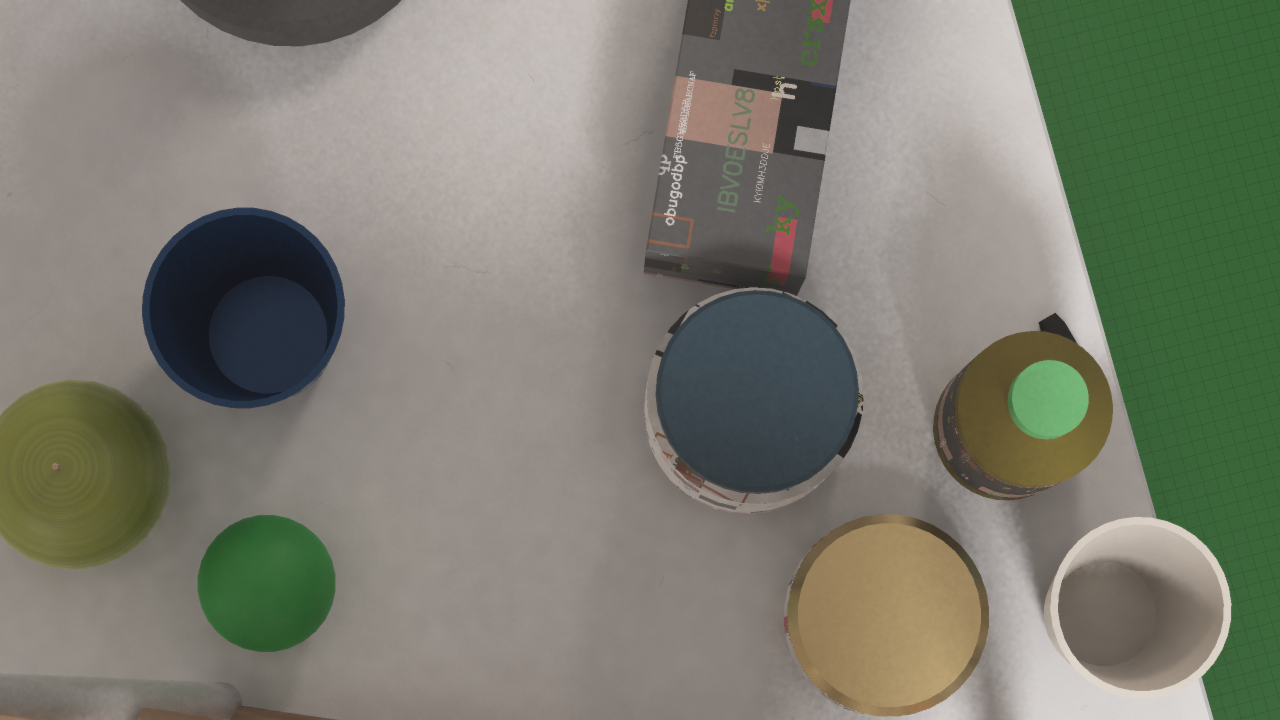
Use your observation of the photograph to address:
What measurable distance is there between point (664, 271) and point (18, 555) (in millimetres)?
303

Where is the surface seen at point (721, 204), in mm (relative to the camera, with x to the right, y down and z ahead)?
(34, -64, 1262)

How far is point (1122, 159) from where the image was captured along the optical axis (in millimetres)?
1956

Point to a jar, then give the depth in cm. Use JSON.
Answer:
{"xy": [752, 400], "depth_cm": 122.6}

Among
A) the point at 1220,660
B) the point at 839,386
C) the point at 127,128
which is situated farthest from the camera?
the point at 1220,660

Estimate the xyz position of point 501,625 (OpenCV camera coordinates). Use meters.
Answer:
(-0.060, 0.114, 1.312)

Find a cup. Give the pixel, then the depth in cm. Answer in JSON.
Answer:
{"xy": [1139, 608], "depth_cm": 131.2}

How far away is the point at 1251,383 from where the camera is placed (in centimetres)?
194.1

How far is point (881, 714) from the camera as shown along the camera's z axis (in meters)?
1.28

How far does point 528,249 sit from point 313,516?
0.487 feet

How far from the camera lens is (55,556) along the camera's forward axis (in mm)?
1259

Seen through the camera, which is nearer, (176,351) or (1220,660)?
(176,351)

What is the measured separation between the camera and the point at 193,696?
3.786ft

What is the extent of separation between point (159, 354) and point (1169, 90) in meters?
0.92

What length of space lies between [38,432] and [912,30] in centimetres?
41.6

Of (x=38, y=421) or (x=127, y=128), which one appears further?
(x=127, y=128)

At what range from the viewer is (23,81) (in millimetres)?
1335

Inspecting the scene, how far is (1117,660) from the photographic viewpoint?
51.57 inches

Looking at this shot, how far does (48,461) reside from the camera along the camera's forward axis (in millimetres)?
1244
